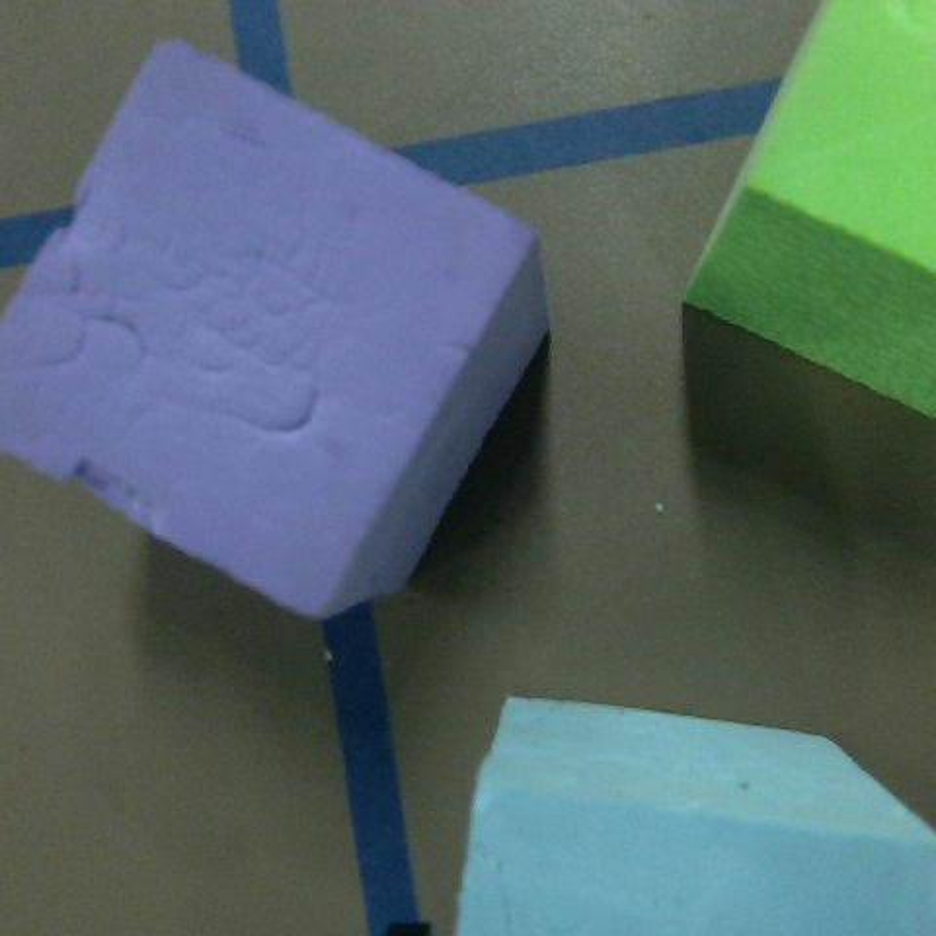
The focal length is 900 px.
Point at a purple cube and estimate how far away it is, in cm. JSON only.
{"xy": [277, 330], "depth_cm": 12.0}
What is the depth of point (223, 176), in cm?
12.2
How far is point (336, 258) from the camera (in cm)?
12.1
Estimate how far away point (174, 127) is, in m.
0.122
